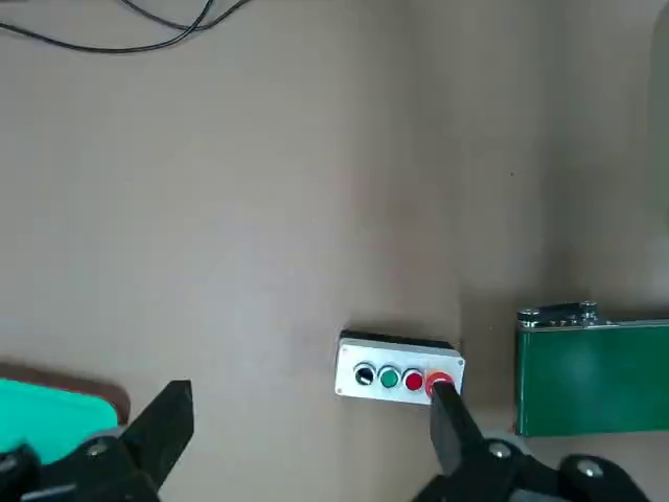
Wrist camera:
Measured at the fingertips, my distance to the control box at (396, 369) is 40.6 cm.
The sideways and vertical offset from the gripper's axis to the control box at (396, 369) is 8.2 cm right and 14.7 cm down.
